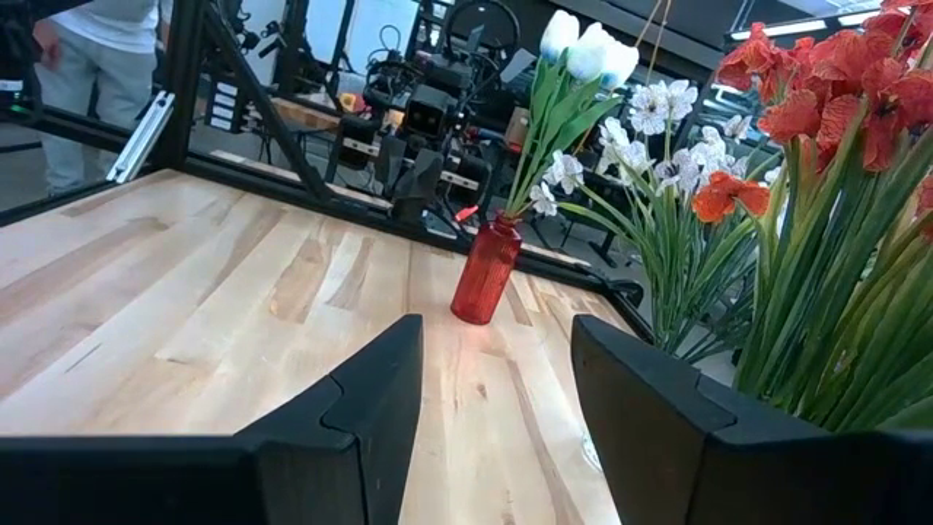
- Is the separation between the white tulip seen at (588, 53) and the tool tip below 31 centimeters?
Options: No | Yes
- No
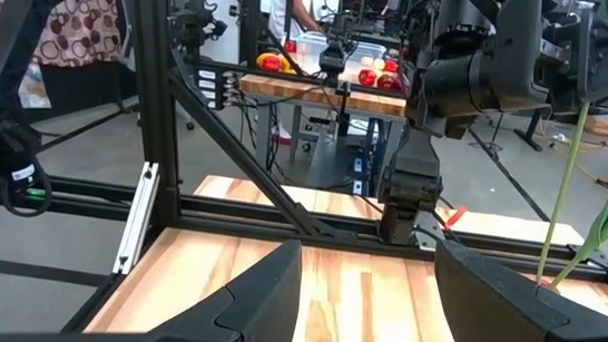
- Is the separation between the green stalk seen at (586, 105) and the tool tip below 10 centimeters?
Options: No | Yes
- No
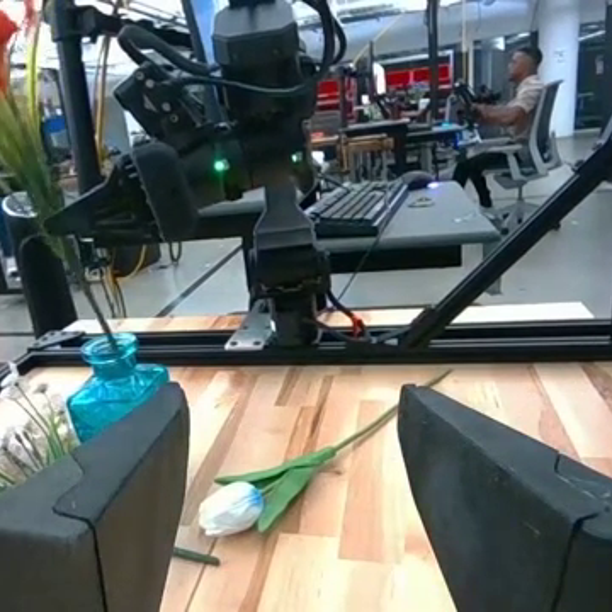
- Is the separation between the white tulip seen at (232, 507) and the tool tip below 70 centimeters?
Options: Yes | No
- Yes
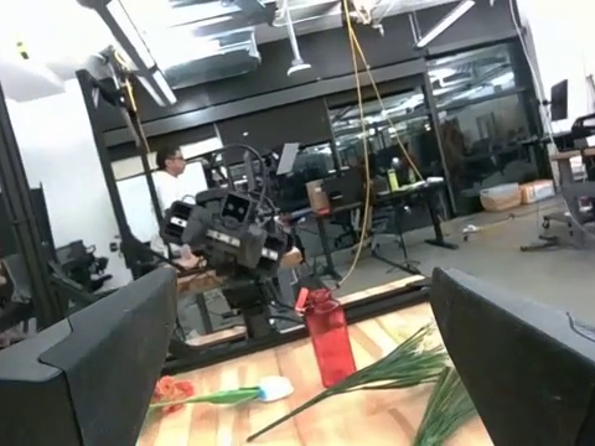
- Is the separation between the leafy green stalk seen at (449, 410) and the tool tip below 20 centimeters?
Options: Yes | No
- No
